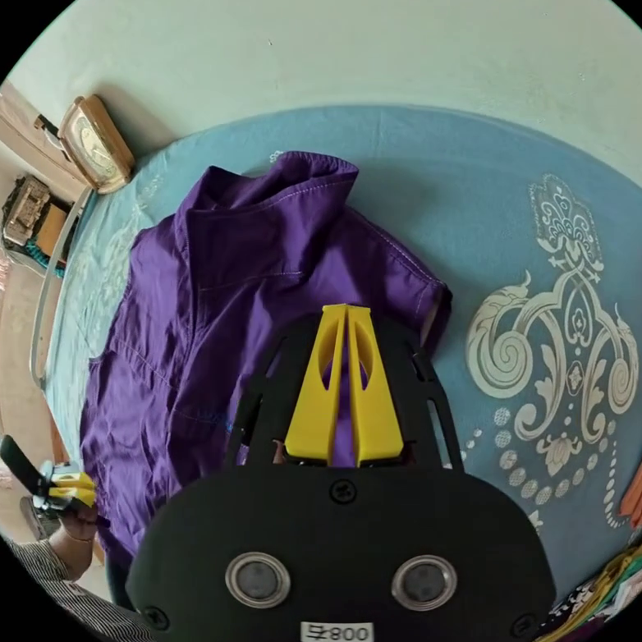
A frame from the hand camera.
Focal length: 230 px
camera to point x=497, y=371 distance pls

Roughly 0.147 m.

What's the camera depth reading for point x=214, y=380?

Maybe 0.207 m.

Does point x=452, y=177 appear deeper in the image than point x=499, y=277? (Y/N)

Y

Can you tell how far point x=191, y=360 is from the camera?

I'd say 0.204 m.

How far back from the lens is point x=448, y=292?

I'd estimate 0.166 m.

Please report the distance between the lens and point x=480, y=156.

Maybe 0.176 m.

